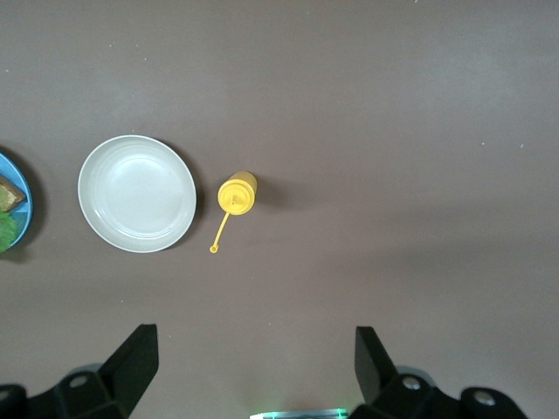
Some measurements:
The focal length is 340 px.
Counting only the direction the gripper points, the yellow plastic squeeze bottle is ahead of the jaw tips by 27.5 cm.
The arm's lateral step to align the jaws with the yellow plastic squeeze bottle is 4.2 cm left.
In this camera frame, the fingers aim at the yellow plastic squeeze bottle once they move up.
